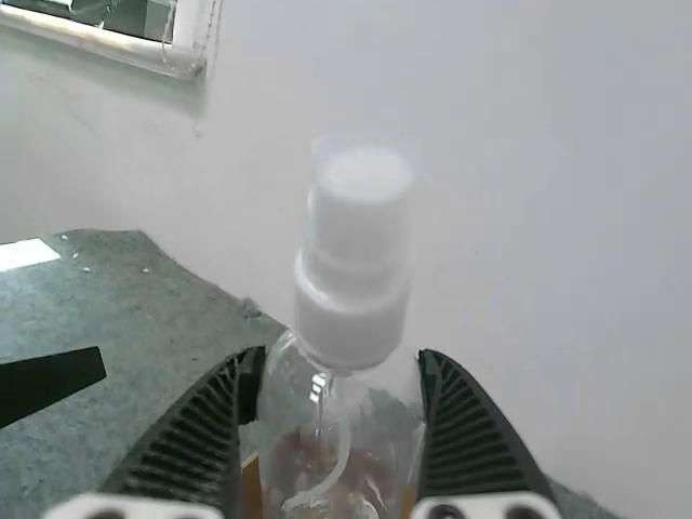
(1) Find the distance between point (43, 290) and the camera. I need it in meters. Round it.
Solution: 0.54 meters
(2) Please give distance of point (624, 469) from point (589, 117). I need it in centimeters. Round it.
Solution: 30 centimeters
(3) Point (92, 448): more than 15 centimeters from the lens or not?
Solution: yes
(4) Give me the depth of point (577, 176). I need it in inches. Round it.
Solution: 16 inches
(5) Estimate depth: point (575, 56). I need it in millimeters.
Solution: 391 millimeters
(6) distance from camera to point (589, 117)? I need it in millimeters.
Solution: 394 millimeters
